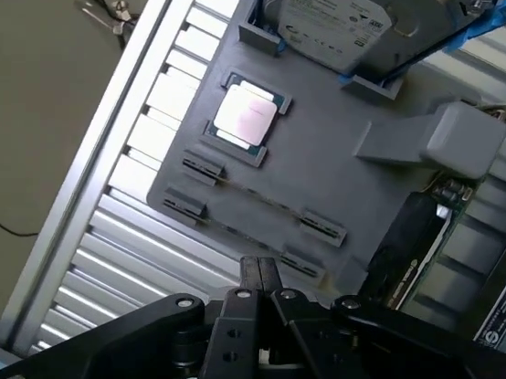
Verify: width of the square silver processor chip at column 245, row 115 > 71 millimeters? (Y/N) N
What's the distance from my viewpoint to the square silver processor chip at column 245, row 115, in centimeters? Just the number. 28.9
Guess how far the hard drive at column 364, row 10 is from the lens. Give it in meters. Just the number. 0.187
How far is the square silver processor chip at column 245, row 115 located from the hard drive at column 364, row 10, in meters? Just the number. 0.124
